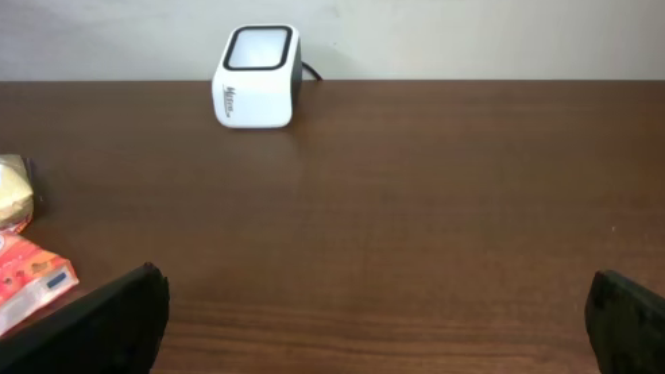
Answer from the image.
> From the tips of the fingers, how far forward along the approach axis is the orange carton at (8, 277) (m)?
Around 0.146 meters to go.
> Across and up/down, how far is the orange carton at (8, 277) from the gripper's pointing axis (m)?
Move 0.243 meters left and 0.136 meters down.
